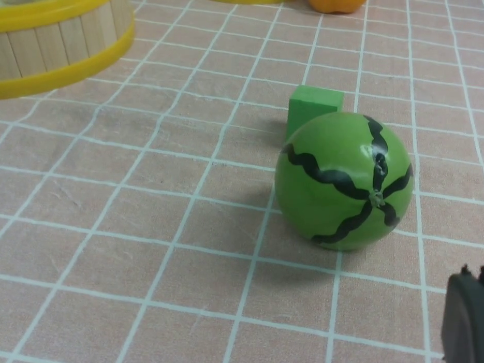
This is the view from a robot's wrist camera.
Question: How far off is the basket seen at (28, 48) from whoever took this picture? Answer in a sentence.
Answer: Its depth is about 35.9 centimeters.

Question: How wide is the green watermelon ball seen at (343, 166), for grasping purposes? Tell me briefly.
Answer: Roughly 7.3 centimeters.

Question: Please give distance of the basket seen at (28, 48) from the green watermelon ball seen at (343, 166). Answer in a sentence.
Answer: That's roughly 27.7 centimeters.

